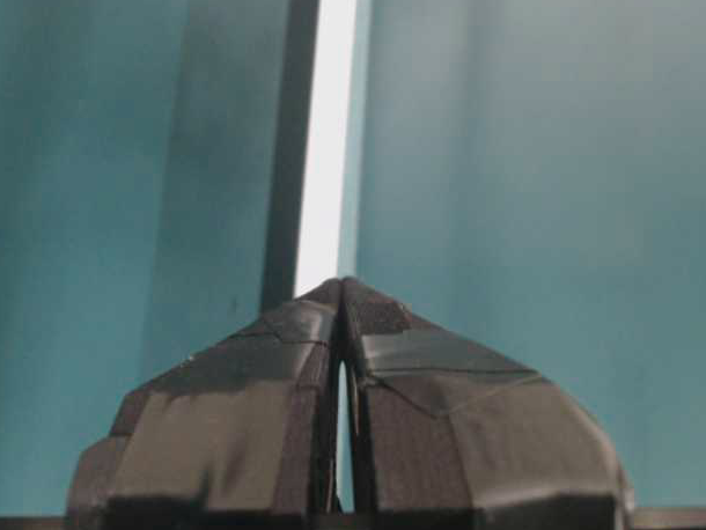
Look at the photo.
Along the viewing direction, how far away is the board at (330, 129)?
35.2 cm.
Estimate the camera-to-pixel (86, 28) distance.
35.1 cm.
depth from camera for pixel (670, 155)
36.8 cm.
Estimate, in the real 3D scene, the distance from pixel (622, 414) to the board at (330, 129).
18.9 cm.
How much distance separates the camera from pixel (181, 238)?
33.2 cm.
